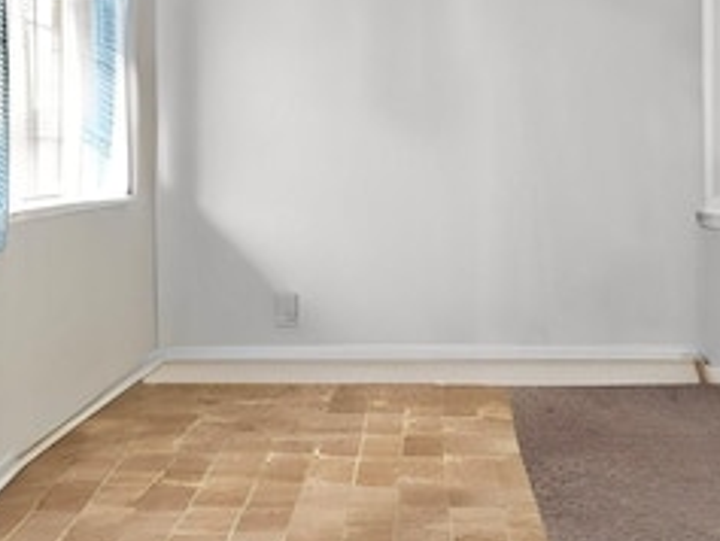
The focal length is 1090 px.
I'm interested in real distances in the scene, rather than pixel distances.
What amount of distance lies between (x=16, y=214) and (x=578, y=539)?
222cm

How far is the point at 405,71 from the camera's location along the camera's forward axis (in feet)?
18.9

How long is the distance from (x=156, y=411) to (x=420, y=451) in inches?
51.4

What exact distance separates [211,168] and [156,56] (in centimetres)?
67

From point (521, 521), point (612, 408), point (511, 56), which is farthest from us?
point (511, 56)

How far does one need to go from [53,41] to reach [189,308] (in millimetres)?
2043

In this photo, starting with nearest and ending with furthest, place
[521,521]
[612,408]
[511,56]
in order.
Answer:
1. [521,521]
2. [612,408]
3. [511,56]

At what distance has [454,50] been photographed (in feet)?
18.8

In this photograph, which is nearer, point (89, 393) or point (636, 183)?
point (89, 393)

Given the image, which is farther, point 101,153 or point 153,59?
point 153,59

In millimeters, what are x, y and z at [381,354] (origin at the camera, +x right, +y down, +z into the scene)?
(121, 437, 5923)

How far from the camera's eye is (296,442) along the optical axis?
4.35 metres

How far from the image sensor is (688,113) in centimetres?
566

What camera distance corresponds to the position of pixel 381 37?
18.8 feet

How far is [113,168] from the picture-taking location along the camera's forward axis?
5071 mm

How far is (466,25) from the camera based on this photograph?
570 centimetres

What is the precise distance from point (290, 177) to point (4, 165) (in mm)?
2420

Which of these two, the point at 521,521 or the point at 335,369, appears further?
the point at 335,369

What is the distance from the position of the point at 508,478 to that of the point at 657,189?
8.08 feet

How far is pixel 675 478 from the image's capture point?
148 inches

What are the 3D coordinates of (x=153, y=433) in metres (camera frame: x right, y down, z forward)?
(-0.82, 0.64, 4.50)

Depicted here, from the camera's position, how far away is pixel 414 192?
230 inches

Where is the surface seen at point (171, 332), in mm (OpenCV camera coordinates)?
(-1015, 323, 6023)
